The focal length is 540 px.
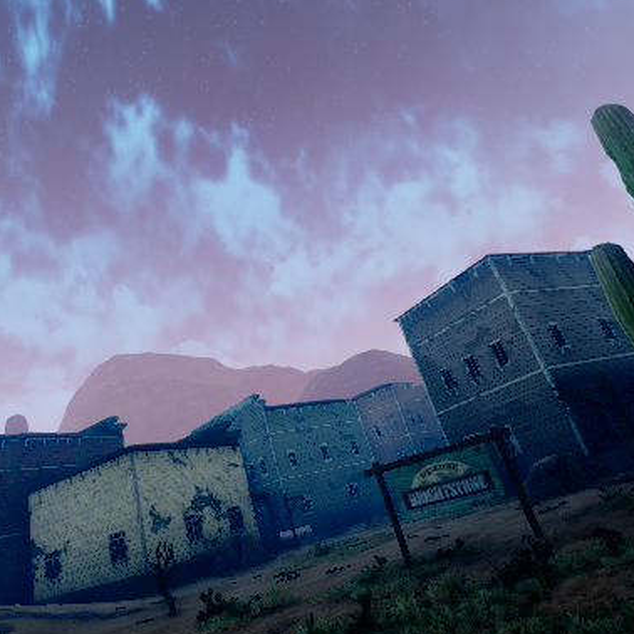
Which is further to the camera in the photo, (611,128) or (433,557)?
(433,557)

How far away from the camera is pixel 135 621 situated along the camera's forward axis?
16630 mm

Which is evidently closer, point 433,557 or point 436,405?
point 433,557

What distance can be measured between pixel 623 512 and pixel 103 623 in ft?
49.3

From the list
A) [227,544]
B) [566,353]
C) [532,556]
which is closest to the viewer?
[532,556]

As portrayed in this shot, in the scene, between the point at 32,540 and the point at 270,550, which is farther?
the point at 270,550

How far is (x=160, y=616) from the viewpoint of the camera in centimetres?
1653

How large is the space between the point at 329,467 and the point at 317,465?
140 cm

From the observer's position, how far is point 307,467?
52123 millimetres

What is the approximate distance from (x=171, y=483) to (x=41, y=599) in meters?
10.5

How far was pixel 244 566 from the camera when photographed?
3051 cm

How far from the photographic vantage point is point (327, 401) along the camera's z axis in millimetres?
57616

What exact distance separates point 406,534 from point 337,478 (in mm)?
31510

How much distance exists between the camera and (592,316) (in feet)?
103

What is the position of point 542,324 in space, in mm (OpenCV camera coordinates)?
(10968, 187, 29215)

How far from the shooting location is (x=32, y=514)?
33.8 meters

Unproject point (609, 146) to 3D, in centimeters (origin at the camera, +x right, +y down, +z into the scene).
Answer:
(260, -158, 519)

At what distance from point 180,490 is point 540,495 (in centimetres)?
1943

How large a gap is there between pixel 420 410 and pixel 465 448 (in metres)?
62.3

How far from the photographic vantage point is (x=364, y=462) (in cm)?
5681

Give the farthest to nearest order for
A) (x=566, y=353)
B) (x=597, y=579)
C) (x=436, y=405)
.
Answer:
(x=436, y=405), (x=566, y=353), (x=597, y=579)

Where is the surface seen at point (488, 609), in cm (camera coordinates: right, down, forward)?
(194, 342, 723)

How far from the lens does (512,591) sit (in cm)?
761
